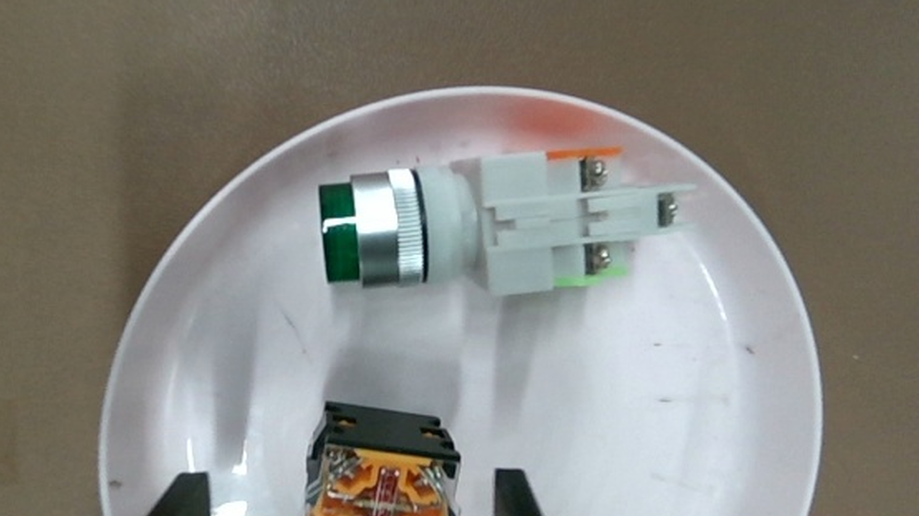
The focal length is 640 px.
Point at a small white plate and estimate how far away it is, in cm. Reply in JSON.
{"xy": [651, 396], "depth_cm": 18.2}
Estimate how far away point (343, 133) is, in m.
0.153
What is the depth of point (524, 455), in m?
0.180
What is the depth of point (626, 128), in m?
0.153
